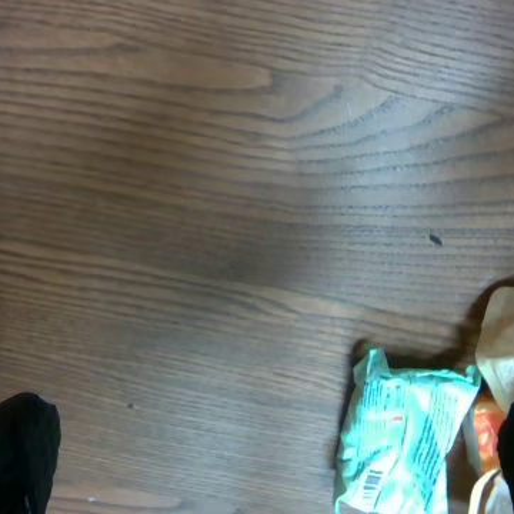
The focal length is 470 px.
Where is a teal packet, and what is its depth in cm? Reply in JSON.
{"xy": [410, 404], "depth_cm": 26.5}
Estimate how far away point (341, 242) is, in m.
0.276
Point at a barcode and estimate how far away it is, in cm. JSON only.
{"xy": [373, 483], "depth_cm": 28.6}
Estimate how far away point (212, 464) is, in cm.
31.2
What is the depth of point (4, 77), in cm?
25.6
